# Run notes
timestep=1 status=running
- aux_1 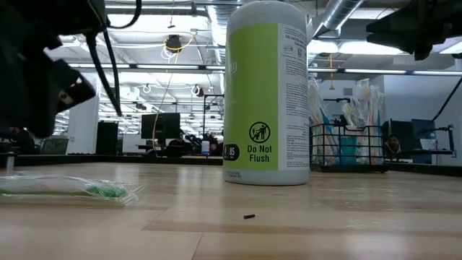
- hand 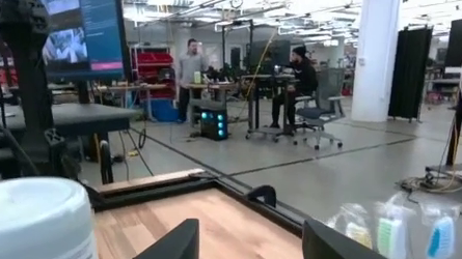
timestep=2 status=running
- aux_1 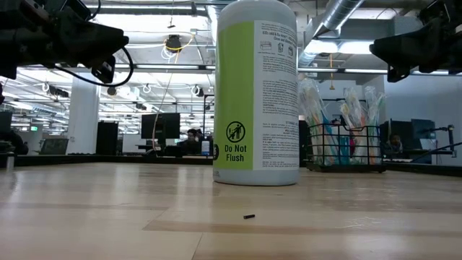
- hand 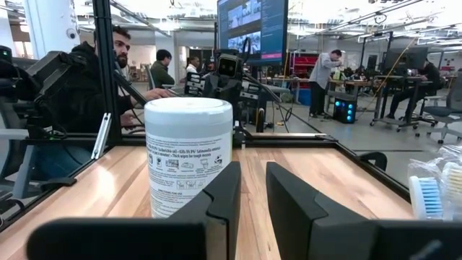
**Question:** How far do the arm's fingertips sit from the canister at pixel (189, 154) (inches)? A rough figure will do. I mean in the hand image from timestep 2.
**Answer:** Approximately 5 inches.

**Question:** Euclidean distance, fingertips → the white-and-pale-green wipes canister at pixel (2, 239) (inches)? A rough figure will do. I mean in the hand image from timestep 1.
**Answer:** Around 6 inches to the white-and-pale-green wipes canister at pixel (2, 239).

